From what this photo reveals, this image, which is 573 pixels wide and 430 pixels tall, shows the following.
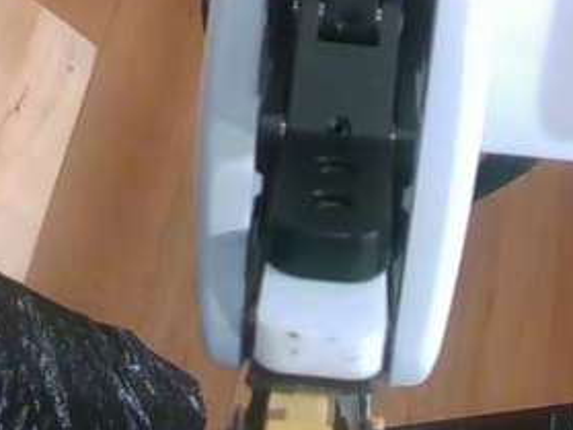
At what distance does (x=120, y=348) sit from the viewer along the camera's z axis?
62.6cm

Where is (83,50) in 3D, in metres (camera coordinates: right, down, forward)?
(-0.120, -0.097, 0.740)

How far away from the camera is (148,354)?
63.9 centimetres

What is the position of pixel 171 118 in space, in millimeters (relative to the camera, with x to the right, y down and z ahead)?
(-171, -144, 1863)

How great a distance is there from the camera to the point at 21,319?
567mm

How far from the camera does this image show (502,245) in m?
2.407

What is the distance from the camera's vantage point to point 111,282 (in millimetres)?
1729

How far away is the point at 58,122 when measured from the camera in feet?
2.353

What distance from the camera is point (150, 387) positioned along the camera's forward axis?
63.0 centimetres

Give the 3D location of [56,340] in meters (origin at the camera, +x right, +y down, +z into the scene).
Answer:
(-0.107, 0.058, 0.583)

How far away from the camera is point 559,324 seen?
2.506 m

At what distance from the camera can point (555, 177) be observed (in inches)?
102.80

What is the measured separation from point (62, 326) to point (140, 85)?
1262 millimetres
